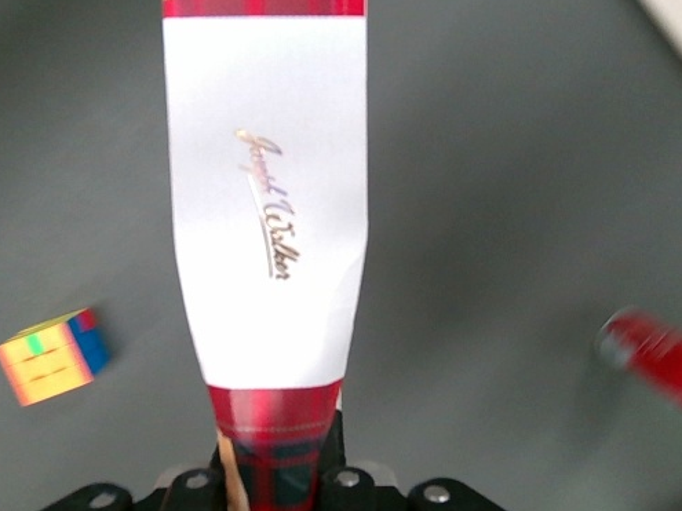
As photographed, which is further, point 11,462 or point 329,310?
point 11,462

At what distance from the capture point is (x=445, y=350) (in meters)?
0.536

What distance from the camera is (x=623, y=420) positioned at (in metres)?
0.568

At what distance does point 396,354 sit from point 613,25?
1.216ft

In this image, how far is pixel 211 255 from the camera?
114 mm

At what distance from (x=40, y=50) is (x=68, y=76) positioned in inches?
1.22

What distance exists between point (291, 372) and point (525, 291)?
45.8 centimetres

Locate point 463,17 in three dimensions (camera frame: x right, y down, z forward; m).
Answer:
(0.111, -0.216, 0.489)

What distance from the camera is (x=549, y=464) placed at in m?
0.567

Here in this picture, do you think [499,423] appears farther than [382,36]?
Yes

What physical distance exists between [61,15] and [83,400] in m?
0.352

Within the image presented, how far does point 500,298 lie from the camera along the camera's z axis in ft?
1.750

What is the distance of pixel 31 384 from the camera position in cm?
45.3

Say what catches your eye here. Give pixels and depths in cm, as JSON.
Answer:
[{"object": "box", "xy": [266, 197], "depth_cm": 11.4}]

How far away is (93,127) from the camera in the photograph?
46.8cm

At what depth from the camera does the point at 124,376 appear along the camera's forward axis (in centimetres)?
50.4

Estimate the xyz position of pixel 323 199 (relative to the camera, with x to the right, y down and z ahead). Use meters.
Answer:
(-0.004, -0.012, 0.116)
